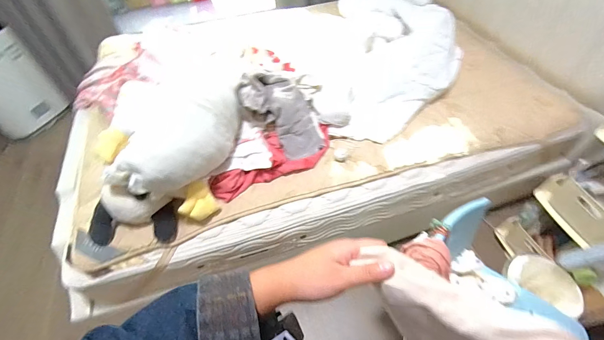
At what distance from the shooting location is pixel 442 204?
3.912 feet

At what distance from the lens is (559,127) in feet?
3.808

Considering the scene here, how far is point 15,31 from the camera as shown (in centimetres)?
165.1

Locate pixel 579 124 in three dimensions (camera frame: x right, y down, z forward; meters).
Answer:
(1.113, -0.182, 1.166)

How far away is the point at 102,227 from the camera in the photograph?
86.6cm

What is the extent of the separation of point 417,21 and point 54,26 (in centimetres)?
213.2

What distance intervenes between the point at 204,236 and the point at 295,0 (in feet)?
5.951

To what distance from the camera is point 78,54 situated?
201.8cm

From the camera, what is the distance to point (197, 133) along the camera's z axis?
0.812 metres

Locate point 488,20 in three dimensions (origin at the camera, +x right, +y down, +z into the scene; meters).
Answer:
(0.941, -0.757, 1.471)

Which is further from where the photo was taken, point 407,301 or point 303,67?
point 303,67

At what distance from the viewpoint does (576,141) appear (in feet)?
4.050

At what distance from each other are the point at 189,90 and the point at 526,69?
57.78 inches

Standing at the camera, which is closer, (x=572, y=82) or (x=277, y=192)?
(x=277, y=192)

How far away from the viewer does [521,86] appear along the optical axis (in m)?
1.313

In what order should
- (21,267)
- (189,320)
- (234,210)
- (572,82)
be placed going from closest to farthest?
(189,320) → (234,210) → (572,82) → (21,267)

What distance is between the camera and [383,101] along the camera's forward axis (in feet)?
3.705

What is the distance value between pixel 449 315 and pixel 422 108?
105.1cm

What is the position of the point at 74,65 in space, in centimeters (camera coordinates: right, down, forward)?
(-160.0, -73.6, 204.7)

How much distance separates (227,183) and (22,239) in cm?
137.9

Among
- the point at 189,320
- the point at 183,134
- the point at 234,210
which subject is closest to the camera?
the point at 189,320

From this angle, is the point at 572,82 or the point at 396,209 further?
the point at 572,82

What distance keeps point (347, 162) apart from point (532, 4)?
1.096m
